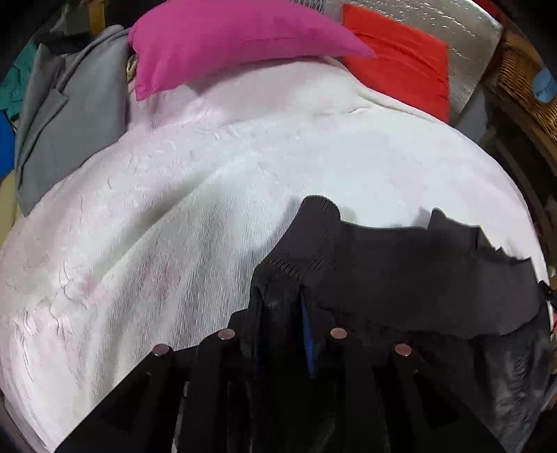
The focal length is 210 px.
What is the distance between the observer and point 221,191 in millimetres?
195

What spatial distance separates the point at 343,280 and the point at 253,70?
350mm

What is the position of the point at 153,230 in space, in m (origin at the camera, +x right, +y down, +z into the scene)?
(-0.111, -0.007, 0.167)

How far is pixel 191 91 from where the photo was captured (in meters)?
0.282

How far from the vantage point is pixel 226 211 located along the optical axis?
18.3cm

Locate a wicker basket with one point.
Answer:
(522, 77)

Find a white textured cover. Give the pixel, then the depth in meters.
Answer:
(209, 195), 0.190 meters

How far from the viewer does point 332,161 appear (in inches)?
9.15

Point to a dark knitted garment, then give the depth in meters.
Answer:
[400,275], 0.158 meters

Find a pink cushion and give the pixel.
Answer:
[226, 45]

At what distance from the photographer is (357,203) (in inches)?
7.95

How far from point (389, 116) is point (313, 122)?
0.643 ft

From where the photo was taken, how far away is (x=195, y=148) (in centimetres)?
22.8

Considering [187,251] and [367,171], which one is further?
[367,171]

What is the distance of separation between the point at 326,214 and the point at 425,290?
11.3cm

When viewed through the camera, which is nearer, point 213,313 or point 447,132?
point 213,313

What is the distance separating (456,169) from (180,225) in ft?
1.479

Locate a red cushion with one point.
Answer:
(400, 59)

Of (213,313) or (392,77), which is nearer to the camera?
(213,313)

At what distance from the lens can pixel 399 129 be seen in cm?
31.2

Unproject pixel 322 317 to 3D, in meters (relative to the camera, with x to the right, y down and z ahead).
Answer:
(0.020, 0.035, 0.090)

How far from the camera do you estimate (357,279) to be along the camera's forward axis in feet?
0.510
